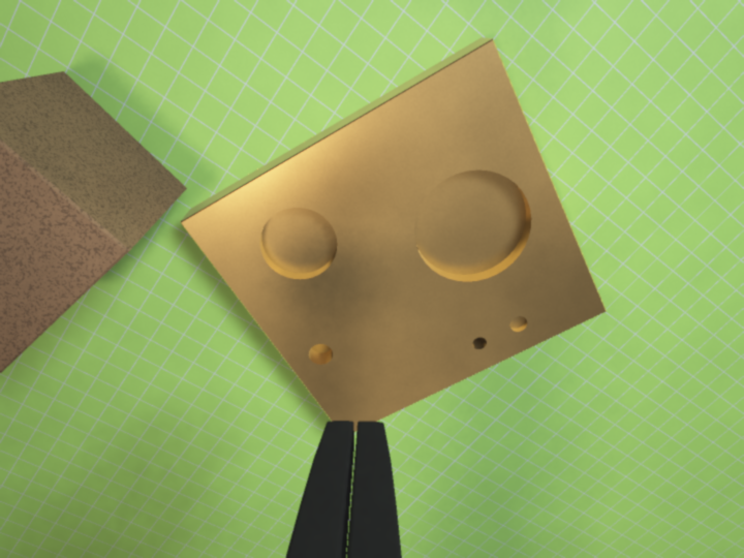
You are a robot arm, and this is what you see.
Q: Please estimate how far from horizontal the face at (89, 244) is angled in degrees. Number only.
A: 0
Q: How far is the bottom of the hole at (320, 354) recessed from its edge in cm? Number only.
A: 1.0
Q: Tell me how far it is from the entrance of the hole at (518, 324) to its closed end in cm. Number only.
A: 0.3
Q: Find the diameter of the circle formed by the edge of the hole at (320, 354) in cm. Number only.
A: 1.2
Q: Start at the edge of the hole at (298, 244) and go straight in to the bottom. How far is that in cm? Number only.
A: 0.6
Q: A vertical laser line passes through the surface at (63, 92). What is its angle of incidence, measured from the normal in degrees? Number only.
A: 90
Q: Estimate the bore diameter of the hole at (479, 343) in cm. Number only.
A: 0.7
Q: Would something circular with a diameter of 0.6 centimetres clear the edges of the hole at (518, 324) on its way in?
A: Yes
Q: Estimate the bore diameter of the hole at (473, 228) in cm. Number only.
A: 5.3
